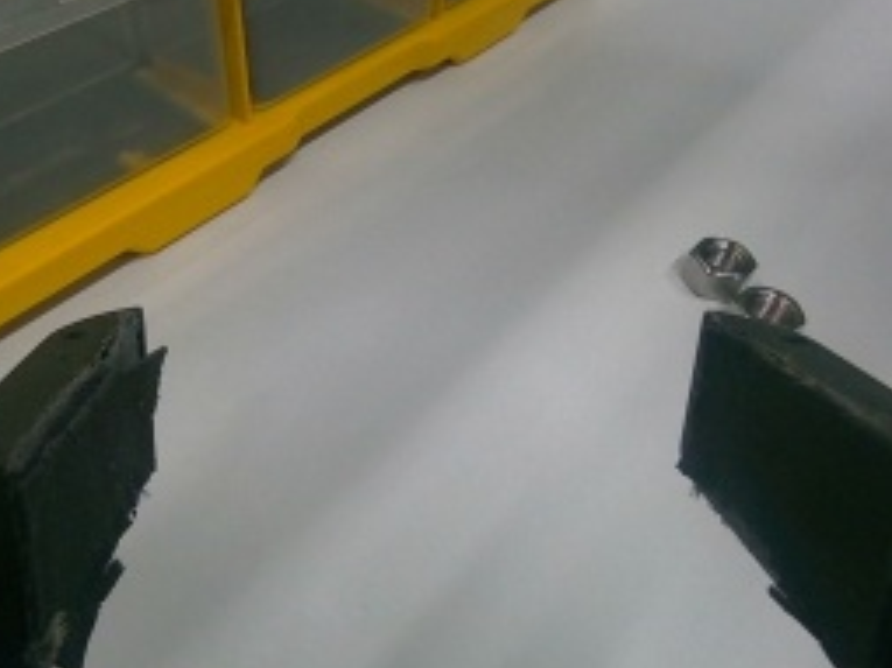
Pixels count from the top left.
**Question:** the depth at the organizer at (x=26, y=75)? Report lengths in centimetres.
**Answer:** It's roughly 22.1 centimetres from the lens.

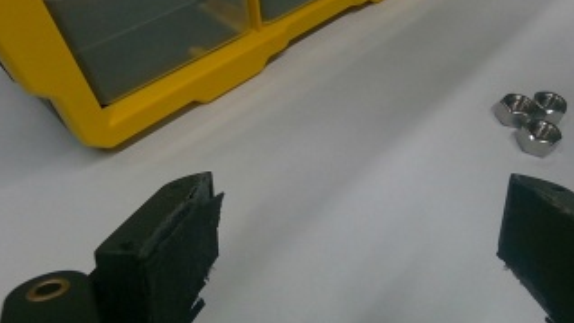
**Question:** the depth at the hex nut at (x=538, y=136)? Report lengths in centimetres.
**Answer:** It's roughly 24.1 centimetres from the lens.

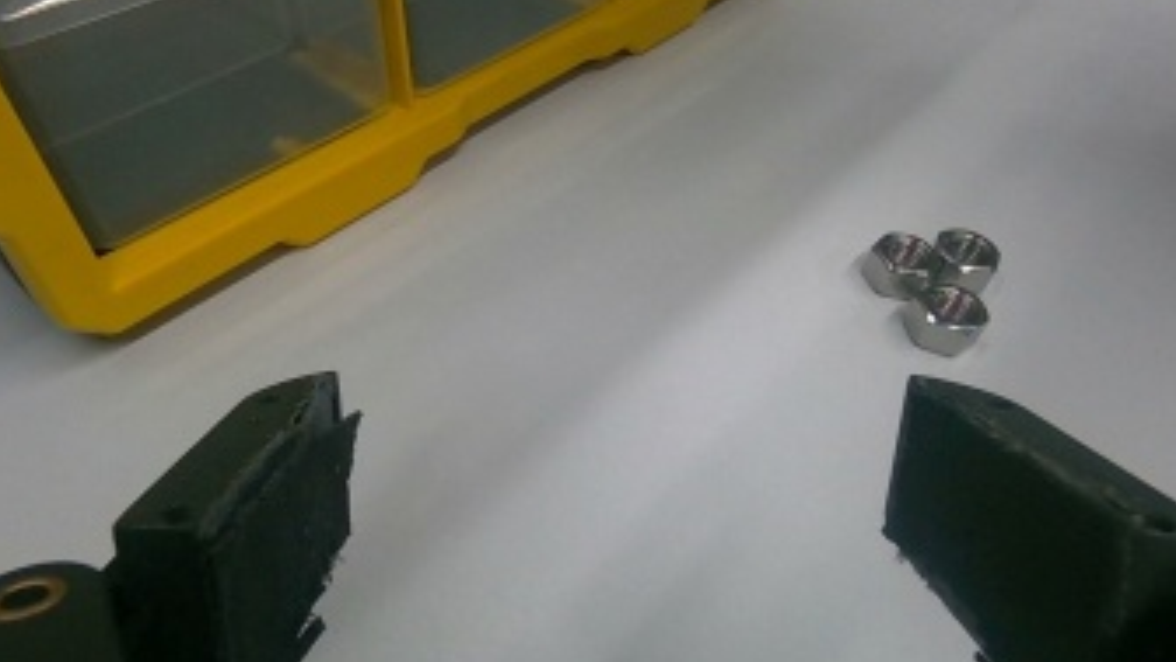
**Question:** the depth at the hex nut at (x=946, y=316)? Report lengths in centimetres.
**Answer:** It's roughly 23.9 centimetres from the lens.

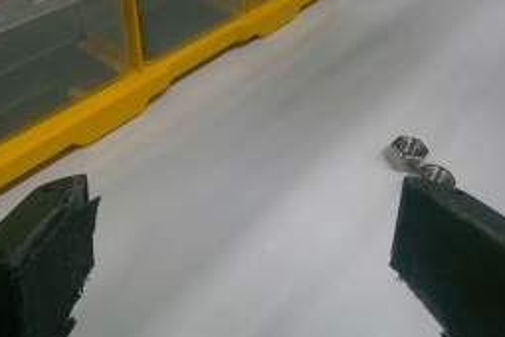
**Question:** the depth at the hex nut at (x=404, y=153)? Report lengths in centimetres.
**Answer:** It's roughly 26.9 centimetres from the lens.

